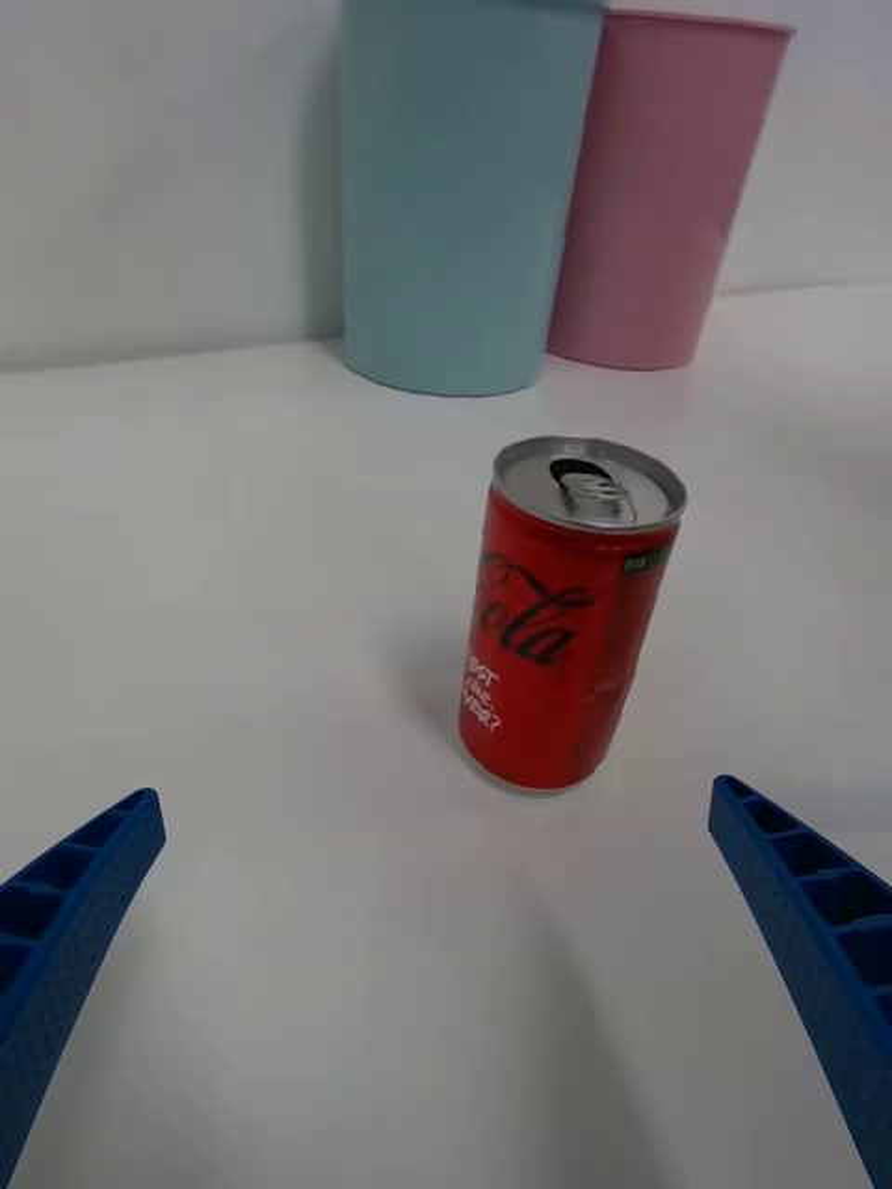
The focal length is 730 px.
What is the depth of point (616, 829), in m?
0.228
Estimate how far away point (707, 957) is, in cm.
19.8
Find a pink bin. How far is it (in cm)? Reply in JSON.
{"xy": [664, 184], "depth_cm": 50.1}
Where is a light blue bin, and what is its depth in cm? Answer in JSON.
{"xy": [461, 184], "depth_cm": 42.8}
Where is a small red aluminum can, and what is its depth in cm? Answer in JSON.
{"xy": [565, 641], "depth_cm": 19.8}
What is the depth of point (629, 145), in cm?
49.1
